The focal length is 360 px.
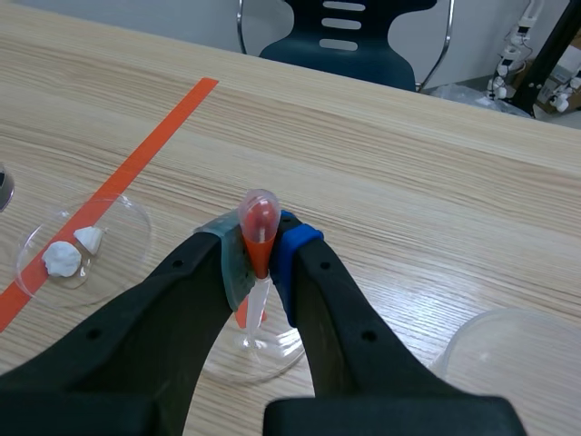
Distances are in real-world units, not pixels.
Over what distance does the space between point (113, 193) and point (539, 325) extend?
29.6cm

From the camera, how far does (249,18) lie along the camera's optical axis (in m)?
1.004

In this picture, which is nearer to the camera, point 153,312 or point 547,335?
point 153,312

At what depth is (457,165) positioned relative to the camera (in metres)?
0.324

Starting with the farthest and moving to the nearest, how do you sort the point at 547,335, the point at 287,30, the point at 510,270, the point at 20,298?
1. the point at 287,30
2. the point at 510,270
3. the point at 20,298
4. the point at 547,335

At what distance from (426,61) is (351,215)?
130.4 cm

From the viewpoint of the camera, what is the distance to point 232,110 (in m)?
0.358

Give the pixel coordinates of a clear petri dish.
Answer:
[284,346]

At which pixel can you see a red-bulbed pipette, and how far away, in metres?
[258, 216], 0.099 metres

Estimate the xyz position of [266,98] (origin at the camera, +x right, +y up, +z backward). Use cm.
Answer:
(-3.1, 12.3, -37.2)

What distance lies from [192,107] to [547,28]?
4.956 feet

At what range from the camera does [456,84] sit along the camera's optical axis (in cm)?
143.8

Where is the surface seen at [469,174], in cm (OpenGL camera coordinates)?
(15.6, 3.7, -31.8)

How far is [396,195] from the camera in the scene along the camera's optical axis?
300 mm

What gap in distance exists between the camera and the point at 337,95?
1.245 feet

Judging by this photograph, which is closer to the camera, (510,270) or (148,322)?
(148,322)

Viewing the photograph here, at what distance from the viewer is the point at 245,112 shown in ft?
1.173

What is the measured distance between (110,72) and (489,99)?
1.374 m

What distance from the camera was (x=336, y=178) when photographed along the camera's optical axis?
1.012 ft
